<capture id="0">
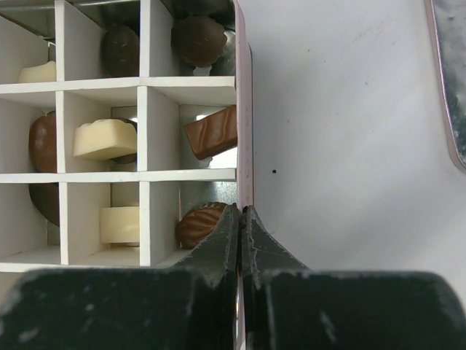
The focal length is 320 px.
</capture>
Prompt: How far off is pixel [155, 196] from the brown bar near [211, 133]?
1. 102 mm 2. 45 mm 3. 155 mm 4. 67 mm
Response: 2

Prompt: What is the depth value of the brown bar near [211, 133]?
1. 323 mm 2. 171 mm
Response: 2

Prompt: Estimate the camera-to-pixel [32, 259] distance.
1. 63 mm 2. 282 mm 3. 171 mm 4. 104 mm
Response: 3

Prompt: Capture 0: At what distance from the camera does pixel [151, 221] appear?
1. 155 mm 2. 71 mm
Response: 1

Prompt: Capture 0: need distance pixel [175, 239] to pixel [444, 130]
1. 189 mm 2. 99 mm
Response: 1

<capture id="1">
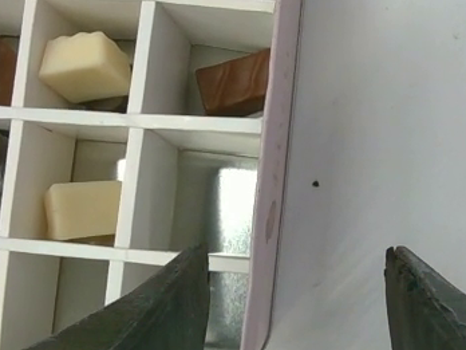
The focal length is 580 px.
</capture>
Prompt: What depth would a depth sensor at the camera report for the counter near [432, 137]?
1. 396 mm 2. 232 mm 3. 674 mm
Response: 2

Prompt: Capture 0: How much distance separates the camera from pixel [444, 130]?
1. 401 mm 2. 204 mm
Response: 2

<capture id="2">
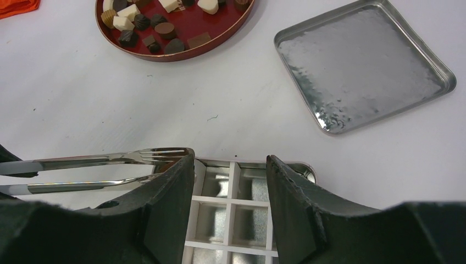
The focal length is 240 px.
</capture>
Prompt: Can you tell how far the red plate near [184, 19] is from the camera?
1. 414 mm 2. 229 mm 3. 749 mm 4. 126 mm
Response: 1

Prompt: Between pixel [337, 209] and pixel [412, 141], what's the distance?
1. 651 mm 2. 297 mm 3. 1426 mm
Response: 2

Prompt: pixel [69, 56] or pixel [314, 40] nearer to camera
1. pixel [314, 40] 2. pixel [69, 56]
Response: 1

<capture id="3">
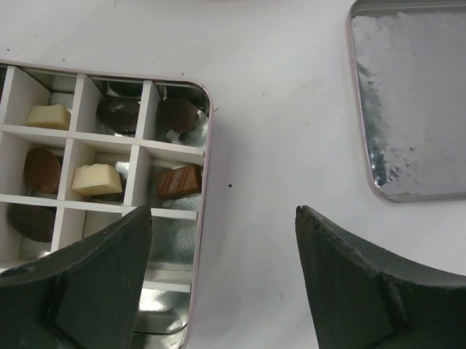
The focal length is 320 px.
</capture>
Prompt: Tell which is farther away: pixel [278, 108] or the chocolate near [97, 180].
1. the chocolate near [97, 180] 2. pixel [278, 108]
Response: 2

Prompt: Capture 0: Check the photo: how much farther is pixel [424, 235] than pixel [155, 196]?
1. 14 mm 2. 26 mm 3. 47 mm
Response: 3

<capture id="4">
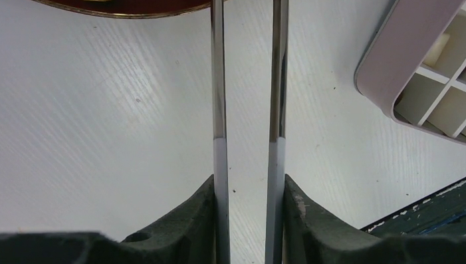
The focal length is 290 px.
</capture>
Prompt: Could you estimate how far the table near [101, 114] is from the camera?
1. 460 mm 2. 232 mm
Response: 2

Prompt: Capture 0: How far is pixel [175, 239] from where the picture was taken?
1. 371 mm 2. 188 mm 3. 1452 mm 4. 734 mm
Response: 2

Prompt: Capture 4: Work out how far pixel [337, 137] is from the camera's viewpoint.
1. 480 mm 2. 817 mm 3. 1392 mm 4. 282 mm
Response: 4

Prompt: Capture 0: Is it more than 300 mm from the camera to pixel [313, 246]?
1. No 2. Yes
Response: 1

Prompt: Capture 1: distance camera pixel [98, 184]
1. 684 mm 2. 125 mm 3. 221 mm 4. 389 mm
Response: 3

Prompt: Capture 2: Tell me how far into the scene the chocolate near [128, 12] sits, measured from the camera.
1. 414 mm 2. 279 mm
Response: 1

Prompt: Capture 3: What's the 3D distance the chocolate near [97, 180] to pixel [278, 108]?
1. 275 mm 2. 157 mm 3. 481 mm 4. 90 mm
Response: 2

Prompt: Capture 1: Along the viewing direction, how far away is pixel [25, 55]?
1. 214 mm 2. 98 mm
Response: 1

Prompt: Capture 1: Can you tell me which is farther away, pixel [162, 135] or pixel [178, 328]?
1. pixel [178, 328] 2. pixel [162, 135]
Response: 2

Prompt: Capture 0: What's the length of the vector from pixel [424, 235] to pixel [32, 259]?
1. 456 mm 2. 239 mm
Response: 2

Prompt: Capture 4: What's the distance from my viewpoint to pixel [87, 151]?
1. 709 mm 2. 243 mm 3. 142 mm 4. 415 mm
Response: 2

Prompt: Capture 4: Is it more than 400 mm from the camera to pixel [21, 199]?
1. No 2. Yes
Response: 1

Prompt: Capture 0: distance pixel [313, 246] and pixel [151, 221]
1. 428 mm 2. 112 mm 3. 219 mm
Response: 2

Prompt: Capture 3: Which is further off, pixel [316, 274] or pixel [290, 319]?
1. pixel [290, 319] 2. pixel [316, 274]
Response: 1

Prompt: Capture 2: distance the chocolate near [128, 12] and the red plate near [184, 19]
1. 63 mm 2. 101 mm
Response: 2

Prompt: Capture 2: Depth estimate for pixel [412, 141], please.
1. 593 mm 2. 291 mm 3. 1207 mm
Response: 2

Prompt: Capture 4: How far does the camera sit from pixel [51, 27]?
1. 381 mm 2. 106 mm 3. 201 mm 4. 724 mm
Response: 3

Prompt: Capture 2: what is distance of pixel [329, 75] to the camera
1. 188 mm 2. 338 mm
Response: 2

